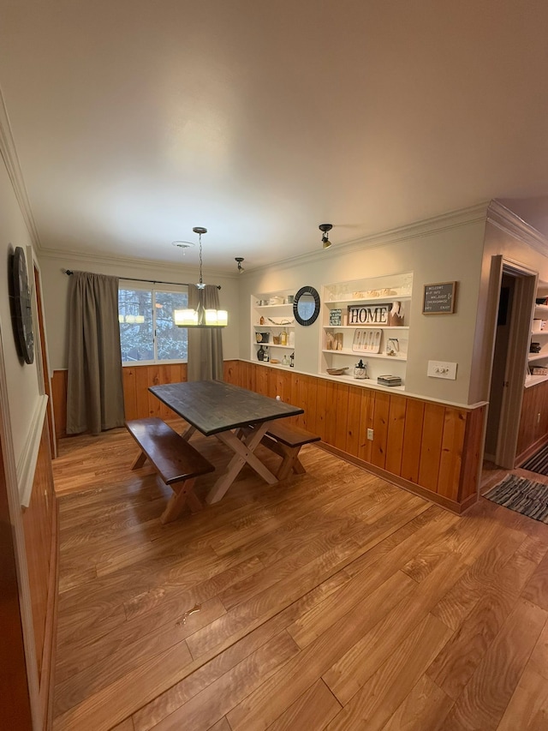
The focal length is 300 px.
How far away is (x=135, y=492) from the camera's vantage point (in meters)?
2.68

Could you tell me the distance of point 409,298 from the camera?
2900 mm

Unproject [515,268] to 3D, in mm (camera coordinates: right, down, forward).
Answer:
(2023, -809, 2525)

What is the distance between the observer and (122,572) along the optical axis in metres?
1.82

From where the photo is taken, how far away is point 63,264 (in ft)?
12.5

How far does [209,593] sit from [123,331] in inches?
144

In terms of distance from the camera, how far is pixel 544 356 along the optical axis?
356 centimetres

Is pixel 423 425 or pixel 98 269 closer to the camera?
pixel 423 425

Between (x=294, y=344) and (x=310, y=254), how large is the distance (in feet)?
3.87

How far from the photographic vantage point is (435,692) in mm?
1250

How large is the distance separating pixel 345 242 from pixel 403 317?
3.30 feet

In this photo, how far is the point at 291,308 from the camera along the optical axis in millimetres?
4387

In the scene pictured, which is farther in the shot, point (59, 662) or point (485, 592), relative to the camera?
point (485, 592)

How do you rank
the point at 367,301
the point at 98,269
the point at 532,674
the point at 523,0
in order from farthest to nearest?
1. the point at 98,269
2. the point at 367,301
3. the point at 532,674
4. the point at 523,0

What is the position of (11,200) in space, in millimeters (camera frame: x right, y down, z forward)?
(-1495, -941, 1720)

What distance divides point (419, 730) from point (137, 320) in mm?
4653

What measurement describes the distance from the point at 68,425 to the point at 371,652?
3.97 m

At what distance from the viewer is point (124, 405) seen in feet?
14.1

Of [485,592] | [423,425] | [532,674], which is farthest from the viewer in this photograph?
[423,425]

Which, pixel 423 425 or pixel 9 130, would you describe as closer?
pixel 9 130

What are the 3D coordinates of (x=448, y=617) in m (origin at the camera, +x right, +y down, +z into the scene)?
(0.91, 1.31, 1.58)

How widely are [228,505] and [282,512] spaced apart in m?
0.46

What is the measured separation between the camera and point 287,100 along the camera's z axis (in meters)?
1.23
